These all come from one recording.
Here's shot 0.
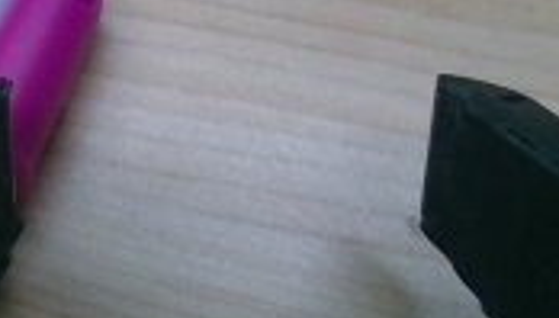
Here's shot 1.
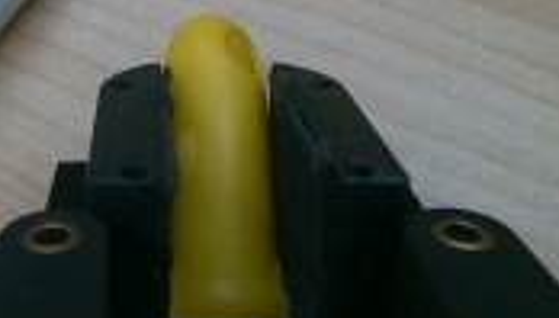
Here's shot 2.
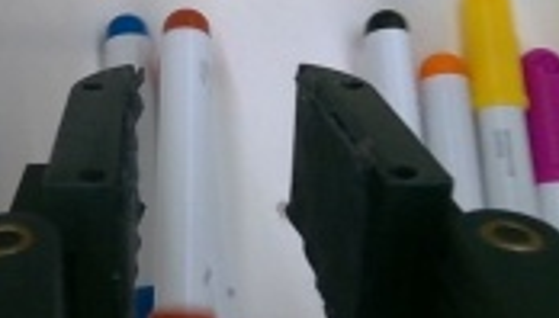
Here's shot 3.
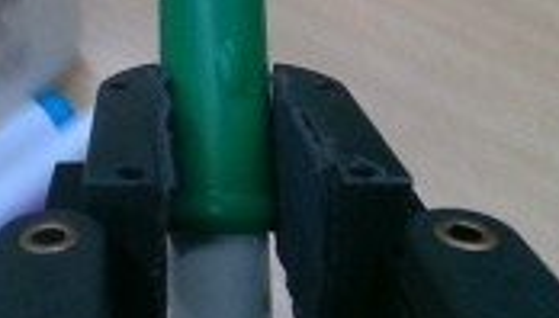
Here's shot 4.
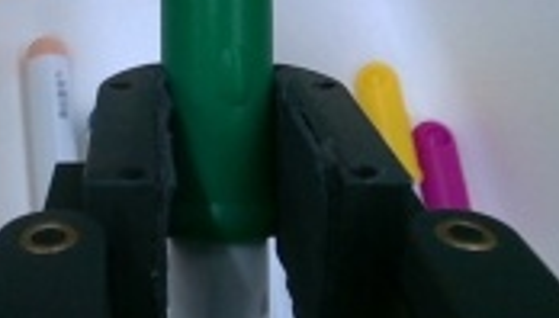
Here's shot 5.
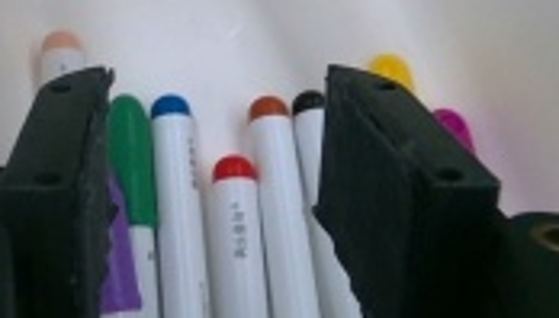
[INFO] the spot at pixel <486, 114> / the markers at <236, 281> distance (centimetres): 11.2
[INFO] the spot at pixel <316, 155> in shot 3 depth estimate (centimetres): 8.0
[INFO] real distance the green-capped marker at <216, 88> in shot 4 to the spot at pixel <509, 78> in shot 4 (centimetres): 17.3
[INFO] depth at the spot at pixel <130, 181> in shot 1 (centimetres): 6.9
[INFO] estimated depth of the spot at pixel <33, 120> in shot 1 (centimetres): 11.5
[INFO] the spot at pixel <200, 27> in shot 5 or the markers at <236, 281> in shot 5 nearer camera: markers at <236, 281> in shot 5
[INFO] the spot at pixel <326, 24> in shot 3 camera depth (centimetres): 25.9
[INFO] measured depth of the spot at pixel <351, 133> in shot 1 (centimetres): 8.0
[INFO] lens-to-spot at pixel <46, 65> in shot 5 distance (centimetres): 23.9
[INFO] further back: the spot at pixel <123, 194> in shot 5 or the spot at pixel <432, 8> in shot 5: spot at pixel <432, 8> in shot 5
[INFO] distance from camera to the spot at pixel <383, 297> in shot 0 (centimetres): 11.9
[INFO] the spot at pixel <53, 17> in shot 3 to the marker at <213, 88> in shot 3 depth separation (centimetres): 9.4
